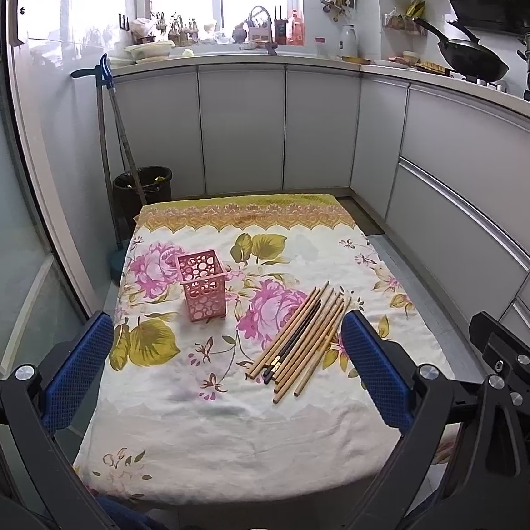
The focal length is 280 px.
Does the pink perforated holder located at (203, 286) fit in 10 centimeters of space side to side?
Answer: yes
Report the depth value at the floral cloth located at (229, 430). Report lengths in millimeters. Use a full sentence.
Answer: From where the picture was taken, the floral cloth located at (229, 430) is about 318 millimeters away.
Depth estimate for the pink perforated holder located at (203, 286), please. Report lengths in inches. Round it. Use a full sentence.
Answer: From the viewpoint of this photo, the pink perforated holder located at (203, 286) is 18 inches away.
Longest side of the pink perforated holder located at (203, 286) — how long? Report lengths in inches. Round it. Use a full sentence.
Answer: The true length of the pink perforated holder located at (203, 286), not its pixel size, is 5 inches.
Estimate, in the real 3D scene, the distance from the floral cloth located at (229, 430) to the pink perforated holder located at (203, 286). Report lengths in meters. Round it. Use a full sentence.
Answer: In the real scene, the floral cloth located at (229, 430) and the pink perforated holder located at (203, 286) are separated by 0.23 meters, point to point.
